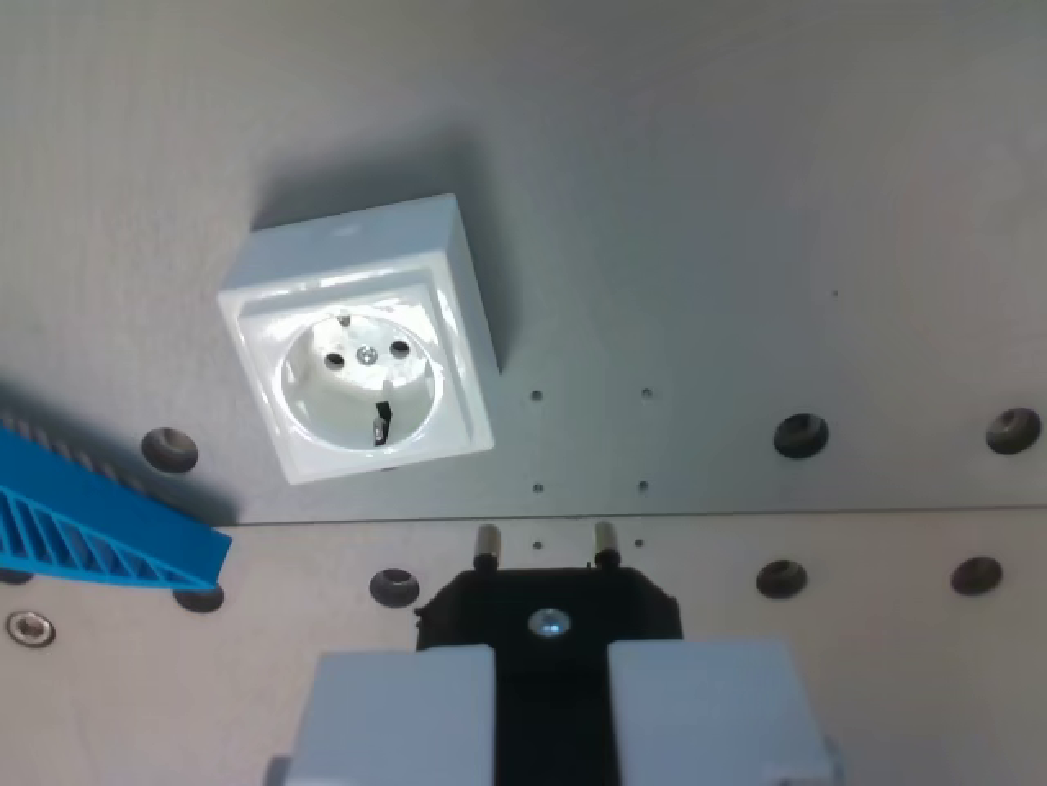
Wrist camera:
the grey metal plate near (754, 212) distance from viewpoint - 0.295 m
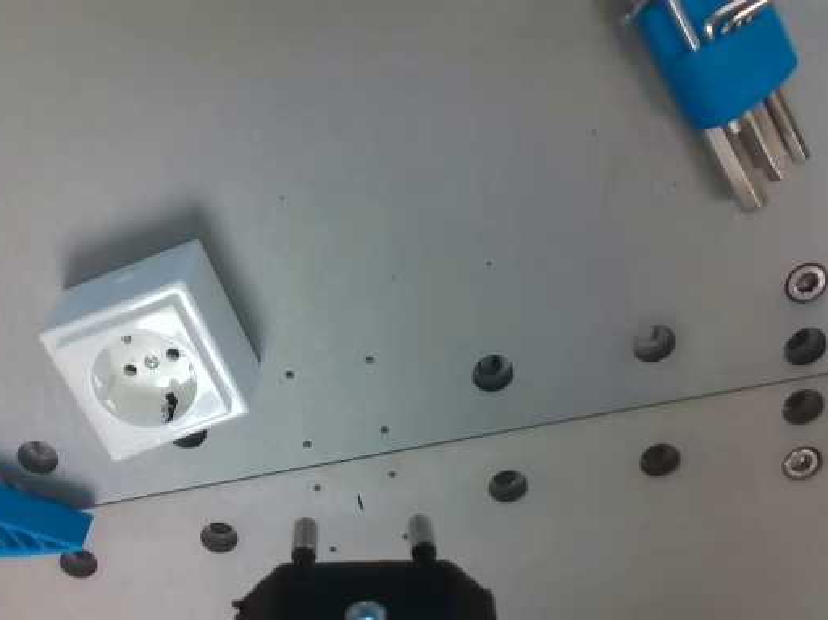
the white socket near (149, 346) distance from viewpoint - 0.387 m
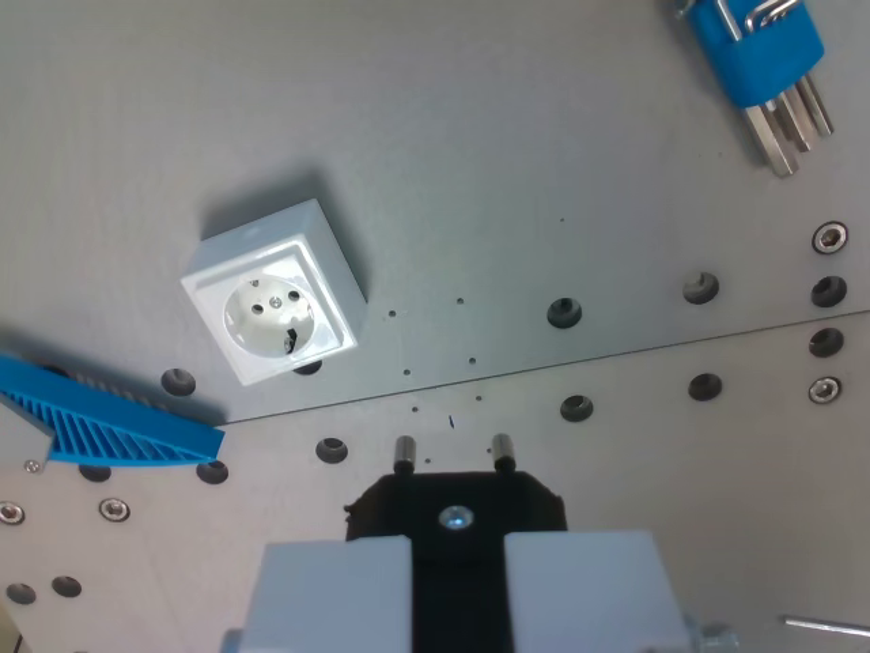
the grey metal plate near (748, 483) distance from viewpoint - 0.489 m
